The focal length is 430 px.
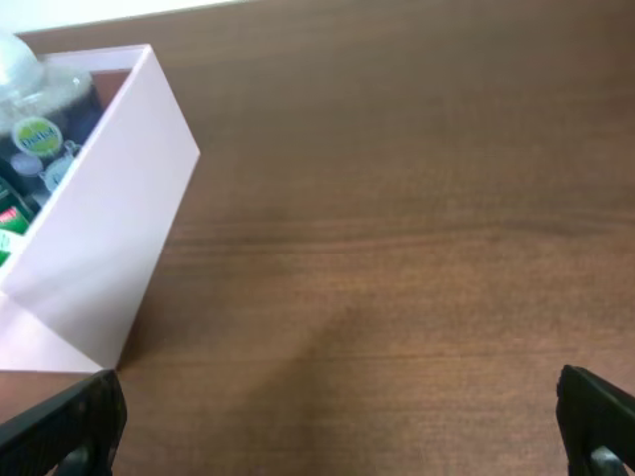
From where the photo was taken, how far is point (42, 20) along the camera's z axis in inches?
22.79

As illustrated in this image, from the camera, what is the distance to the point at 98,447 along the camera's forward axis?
90 mm

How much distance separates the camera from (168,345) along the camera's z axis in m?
0.251

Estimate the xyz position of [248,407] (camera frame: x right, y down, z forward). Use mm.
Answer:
(-35, 87, 220)

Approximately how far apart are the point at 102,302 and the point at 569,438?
0.227m

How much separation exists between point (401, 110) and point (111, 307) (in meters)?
0.264

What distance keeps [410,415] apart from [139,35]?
548mm

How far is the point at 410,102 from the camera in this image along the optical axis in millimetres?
364

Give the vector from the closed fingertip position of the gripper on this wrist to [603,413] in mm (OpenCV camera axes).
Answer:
(47, -4, -22)

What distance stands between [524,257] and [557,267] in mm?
18

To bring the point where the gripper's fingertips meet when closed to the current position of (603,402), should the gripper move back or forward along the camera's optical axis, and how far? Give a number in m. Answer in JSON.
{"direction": "back", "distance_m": 0.021}

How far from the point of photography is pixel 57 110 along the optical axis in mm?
251

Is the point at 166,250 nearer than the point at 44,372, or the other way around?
the point at 44,372

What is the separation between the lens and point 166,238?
0.305 m

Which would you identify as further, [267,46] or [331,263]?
[267,46]

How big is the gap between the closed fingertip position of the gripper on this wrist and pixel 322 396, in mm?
131

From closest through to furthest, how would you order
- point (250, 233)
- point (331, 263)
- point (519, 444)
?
1. point (519, 444)
2. point (331, 263)
3. point (250, 233)

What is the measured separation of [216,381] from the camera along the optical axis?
0.763 feet

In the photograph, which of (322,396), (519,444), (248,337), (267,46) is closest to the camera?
(519,444)

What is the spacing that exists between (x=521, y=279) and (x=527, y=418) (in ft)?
0.255

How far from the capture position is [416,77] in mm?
386

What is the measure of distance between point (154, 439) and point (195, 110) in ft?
0.964

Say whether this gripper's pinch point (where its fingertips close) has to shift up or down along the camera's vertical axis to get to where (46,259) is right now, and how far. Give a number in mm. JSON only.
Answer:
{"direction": "up", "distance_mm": 25}

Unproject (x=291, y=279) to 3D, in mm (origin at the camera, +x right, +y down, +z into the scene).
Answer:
(-16, 26, 266)

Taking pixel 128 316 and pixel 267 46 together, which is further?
pixel 267 46

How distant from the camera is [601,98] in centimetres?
33.0

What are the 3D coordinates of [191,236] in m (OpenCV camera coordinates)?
(-0.088, -0.001, 0.304)
